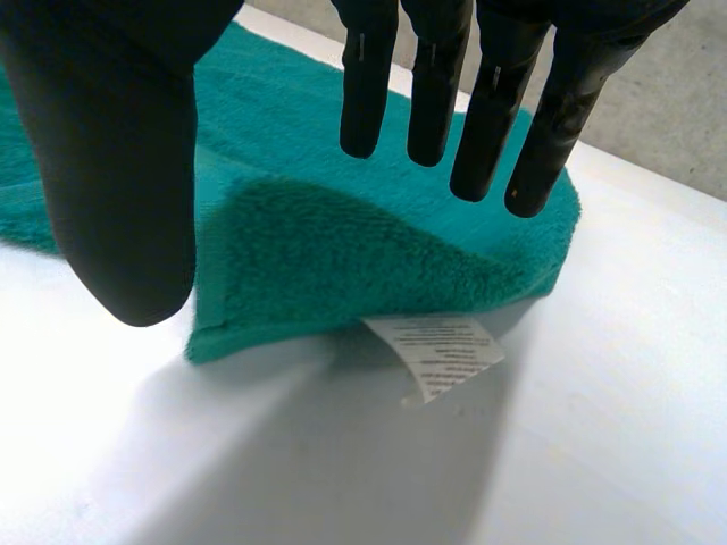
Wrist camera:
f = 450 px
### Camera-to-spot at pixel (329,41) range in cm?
71

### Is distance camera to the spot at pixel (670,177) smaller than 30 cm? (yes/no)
no

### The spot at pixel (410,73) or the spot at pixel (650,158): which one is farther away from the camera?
spot at pixel (410,73)

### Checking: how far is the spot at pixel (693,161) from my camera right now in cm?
54

